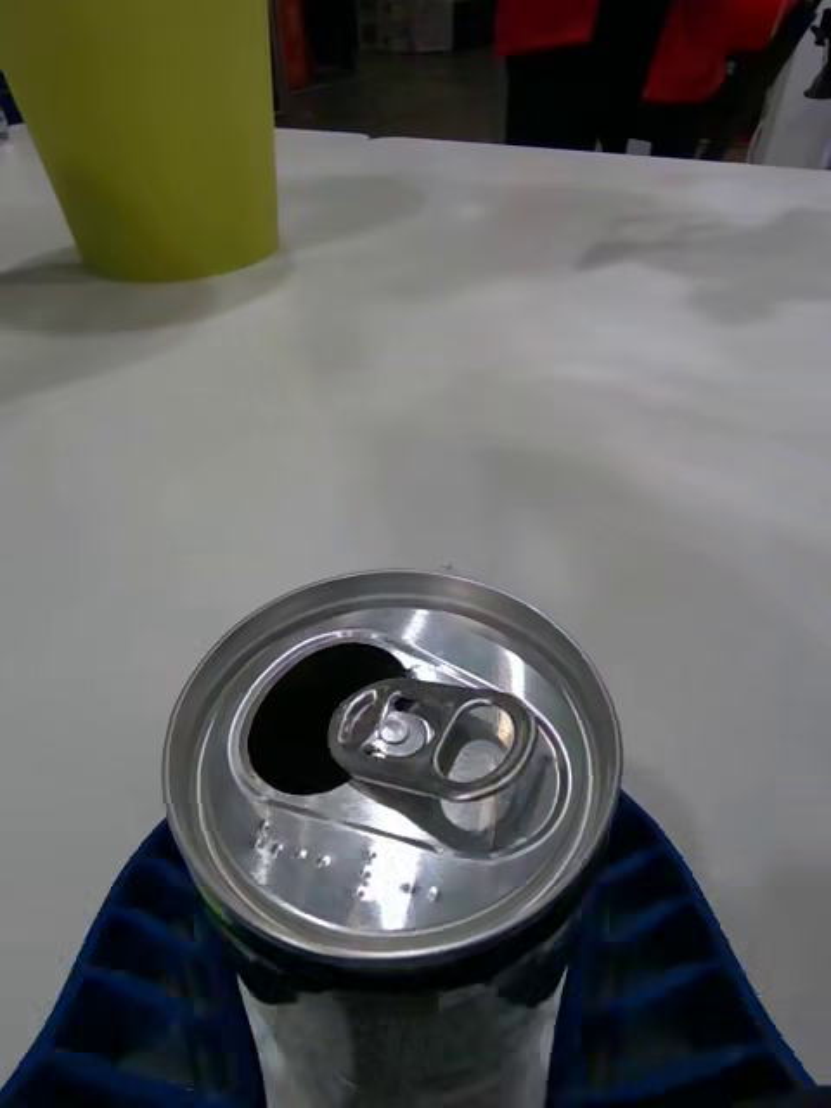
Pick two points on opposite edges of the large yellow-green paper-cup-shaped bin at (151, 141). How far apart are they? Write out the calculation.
Actual size ≈ 16.0 cm
Opposite edges: (35, 141), (272, 141)
Size in the image = 272 - 35 = 237 px
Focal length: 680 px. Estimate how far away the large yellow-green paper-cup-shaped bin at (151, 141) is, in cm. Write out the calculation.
Distance = focal length * actual size / size in the image = 680 * 16.0 / 237 = 45.9 cm
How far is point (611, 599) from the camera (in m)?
0.241
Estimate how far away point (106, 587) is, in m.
0.251
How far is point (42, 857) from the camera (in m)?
0.174
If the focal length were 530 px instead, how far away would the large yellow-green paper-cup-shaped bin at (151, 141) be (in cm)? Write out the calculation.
Distance = focal length * actual size / size in the image = 530 * 16.0 / 237 = 35.8 cm
